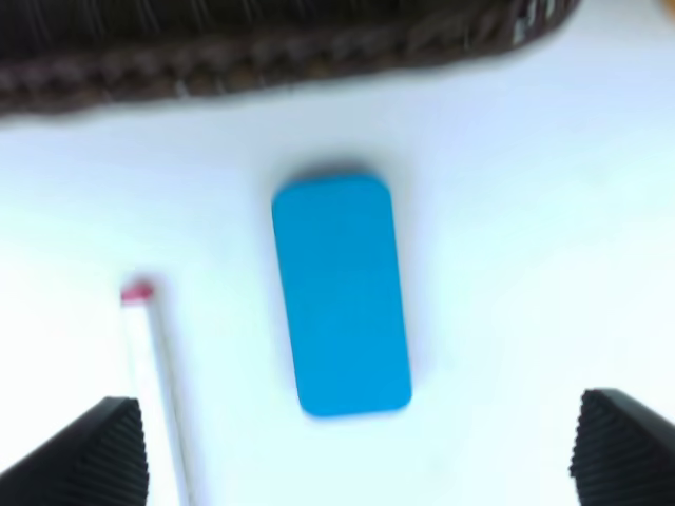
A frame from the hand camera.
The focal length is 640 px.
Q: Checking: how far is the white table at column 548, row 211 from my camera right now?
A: 10.7 inches
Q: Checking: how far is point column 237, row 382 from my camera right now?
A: 11.4 inches
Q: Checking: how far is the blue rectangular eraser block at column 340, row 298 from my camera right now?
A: 10.4 inches
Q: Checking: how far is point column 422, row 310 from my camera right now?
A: 11.0 inches
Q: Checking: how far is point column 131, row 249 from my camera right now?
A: 10.8 inches
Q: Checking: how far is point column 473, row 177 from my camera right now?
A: 10.5 inches
